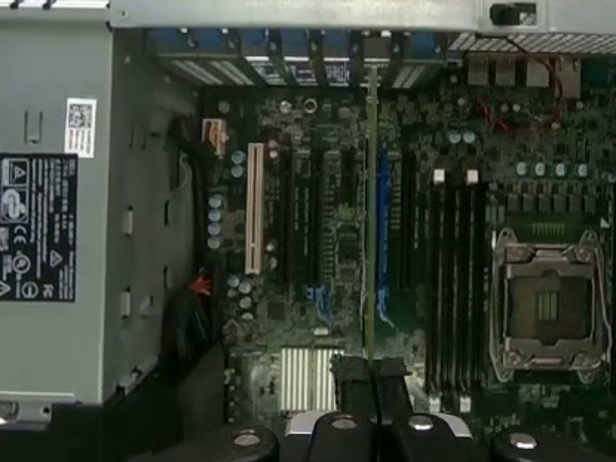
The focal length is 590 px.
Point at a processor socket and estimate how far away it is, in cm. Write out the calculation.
Pixel: (546, 308)
Edge pixels: (549, 245), (549, 369)
Span in pixels = 369 - 245 = 124 px
Actual span ~ 8.2 cm
Distance from the camera = focal length * actual span / span in pixels = 590 * 8.2 / 124 = 39.0 cm
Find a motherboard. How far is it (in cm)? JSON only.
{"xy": [471, 225], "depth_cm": 39.4}
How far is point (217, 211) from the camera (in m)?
0.391
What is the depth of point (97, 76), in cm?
25.4
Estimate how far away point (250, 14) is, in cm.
24.9
